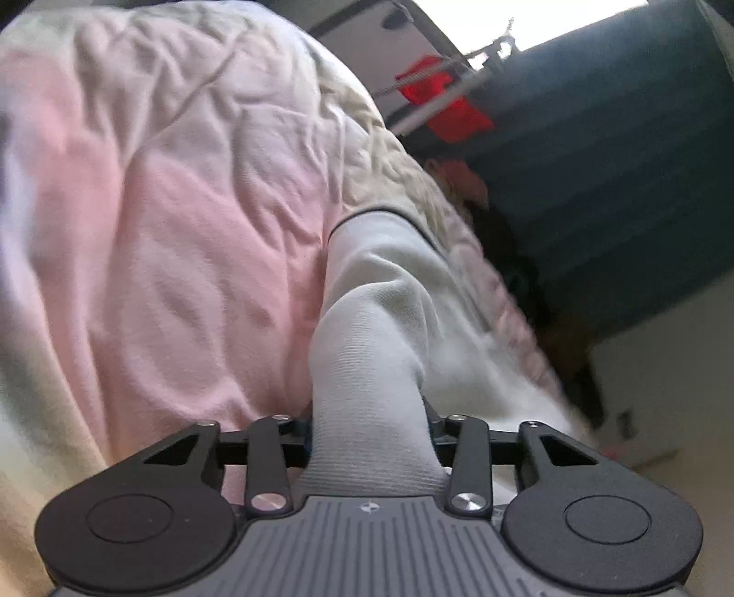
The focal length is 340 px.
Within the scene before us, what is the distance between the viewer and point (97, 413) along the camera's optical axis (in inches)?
3.69

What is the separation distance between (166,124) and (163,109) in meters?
0.01

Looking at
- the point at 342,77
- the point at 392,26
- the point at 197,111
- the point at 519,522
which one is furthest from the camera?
the point at 392,26

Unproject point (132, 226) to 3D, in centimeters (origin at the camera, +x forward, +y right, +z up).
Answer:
(13.0, -11.5, 4.3)

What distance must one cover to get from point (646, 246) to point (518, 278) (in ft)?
2.66

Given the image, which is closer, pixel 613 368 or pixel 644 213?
pixel 644 213

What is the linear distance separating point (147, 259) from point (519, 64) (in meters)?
1.53

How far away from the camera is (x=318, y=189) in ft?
0.93

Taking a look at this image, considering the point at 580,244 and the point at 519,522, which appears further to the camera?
the point at 580,244

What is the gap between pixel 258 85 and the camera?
0.24m

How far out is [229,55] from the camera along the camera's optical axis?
0.732 feet

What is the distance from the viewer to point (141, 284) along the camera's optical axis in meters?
0.13

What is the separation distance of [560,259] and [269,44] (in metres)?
1.58

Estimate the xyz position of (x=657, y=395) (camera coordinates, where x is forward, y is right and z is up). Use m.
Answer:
(1.294, 1.488, -0.407)

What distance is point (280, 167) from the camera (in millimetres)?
241

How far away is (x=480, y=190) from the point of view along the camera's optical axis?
130.4cm

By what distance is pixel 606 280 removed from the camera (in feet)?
4.76

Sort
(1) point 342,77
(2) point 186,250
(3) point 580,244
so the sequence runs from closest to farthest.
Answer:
(2) point 186,250 → (1) point 342,77 → (3) point 580,244

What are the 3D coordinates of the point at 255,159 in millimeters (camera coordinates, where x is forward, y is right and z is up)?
(219, -85, 114)

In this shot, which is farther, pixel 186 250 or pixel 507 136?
pixel 507 136

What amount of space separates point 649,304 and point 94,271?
210.1 cm

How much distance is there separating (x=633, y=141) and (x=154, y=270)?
172.8 centimetres

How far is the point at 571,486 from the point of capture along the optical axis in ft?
0.19
